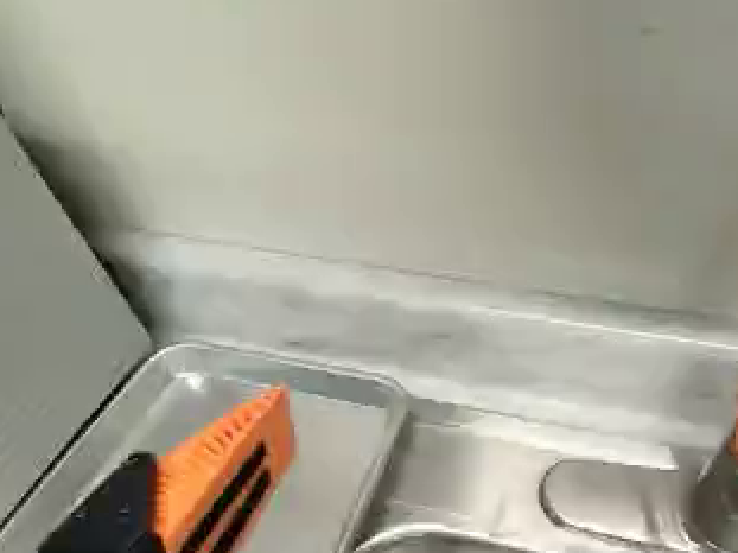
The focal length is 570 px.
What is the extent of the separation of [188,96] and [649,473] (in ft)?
1.391

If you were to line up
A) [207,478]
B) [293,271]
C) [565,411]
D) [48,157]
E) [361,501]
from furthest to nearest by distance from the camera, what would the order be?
1. [48,157]
2. [293,271]
3. [565,411]
4. [361,501]
5. [207,478]

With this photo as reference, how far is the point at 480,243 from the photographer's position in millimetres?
414

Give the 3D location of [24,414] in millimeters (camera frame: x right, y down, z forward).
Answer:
(-228, 94, 456)

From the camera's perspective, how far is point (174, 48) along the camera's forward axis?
40.2 centimetres

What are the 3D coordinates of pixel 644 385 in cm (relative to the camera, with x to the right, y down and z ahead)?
(21.2, 8.7, 40.8)

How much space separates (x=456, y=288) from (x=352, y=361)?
0.420 ft

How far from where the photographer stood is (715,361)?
367 millimetres

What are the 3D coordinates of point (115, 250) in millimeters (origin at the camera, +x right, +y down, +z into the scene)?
(-212, -22, 561)

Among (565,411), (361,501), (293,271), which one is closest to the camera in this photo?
(361,501)

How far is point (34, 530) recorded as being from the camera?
46.7cm

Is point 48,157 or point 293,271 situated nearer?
point 293,271

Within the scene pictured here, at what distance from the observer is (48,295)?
459 mm

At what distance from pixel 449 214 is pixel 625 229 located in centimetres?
12.5

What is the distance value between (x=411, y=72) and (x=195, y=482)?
10.53 inches

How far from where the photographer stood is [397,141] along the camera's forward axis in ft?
1.251

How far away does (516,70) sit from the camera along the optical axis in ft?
1.024

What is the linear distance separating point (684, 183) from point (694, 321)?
0.119m

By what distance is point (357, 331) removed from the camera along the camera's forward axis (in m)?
0.495

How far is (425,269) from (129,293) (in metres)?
0.282

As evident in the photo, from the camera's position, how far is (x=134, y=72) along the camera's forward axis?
0.431 m

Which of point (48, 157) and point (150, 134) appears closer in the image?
point (150, 134)

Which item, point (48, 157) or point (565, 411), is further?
point (48, 157)
